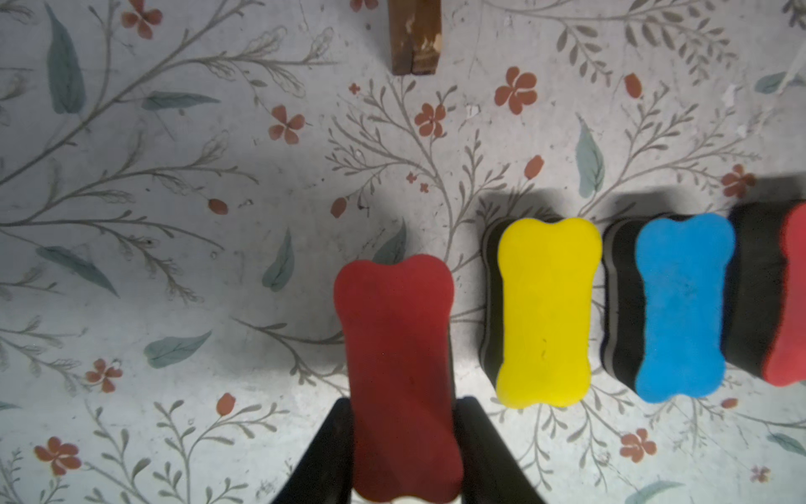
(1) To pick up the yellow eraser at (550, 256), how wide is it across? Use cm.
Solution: 3.3 cm.
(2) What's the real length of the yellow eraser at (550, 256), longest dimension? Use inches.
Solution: 2.6 in.
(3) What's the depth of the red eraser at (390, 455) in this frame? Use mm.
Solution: 74 mm.
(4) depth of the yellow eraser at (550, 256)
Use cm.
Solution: 10.2 cm.
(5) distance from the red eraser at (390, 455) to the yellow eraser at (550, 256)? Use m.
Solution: 0.080 m.
